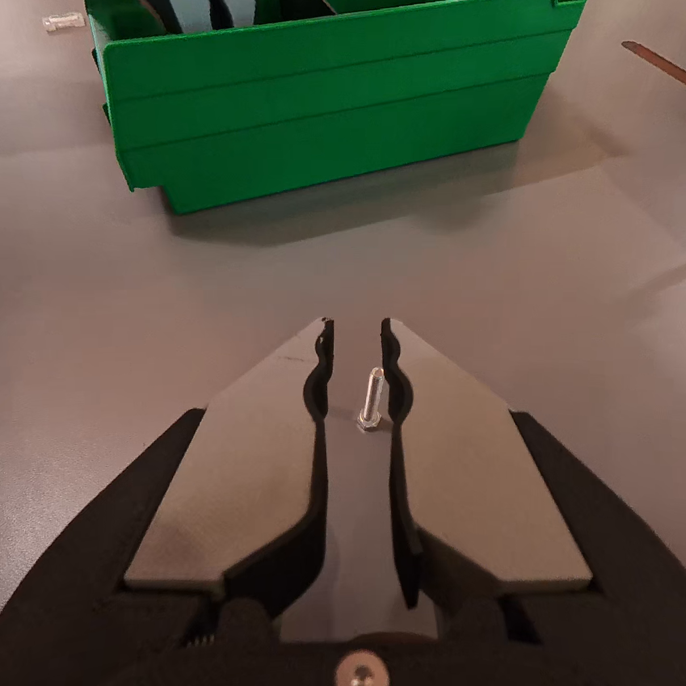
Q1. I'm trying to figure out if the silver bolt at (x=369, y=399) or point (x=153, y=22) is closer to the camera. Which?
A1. the silver bolt at (x=369, y=399)

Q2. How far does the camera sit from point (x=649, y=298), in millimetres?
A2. ~262 millimetres

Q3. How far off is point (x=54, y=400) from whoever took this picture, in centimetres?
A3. ~22 centimetres

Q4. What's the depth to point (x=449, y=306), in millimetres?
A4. ~259 millimetres

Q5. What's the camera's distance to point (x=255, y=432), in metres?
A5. ~0.09 metres

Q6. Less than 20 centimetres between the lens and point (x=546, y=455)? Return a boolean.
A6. true

